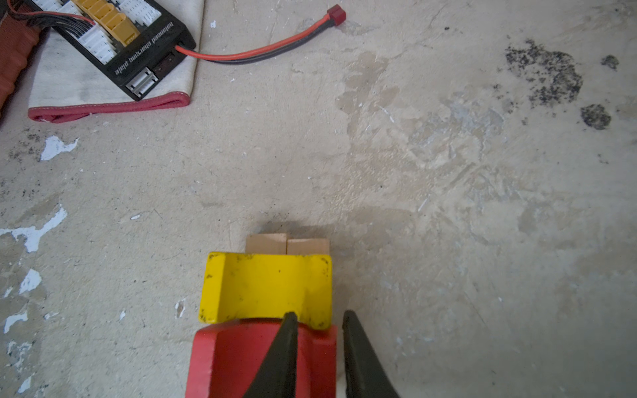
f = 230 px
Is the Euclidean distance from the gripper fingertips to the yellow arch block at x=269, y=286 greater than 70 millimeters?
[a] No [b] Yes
[a]
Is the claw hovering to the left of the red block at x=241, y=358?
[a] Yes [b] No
[b]
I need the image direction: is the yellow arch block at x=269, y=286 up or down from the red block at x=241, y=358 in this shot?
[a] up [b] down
[a]
